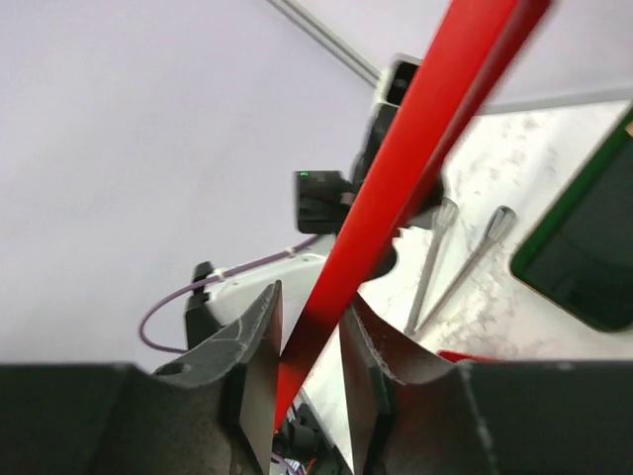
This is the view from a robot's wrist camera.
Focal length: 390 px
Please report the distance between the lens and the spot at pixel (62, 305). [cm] 83.2
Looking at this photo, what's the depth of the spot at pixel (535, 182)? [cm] 61.4
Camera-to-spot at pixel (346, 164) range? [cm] 98.8
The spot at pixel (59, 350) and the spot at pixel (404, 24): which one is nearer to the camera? spot at pixel (404, 24)
